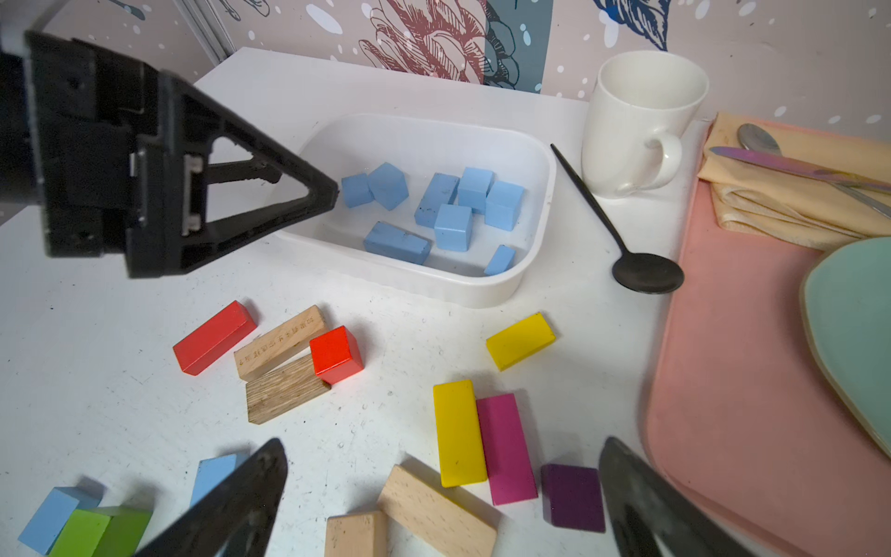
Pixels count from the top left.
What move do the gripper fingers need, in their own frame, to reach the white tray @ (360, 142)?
97 millimeters to the left, then 55 millimeters up, then 317 millimeters forward.
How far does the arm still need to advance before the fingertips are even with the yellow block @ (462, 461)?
65 millimeters.
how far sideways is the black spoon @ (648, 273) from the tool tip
166 millimeters to the right.
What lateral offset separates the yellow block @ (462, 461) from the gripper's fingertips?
11 millimeters to the right.
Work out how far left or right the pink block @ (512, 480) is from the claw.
43 millimeters to the right.
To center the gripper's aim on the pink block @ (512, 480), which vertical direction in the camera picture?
Down.
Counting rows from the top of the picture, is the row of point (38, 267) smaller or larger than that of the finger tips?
Smaller.
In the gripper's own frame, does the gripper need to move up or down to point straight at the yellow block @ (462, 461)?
Down.
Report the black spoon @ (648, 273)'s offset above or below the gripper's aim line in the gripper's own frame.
26 millimeters down.
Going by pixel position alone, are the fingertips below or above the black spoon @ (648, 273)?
Below.
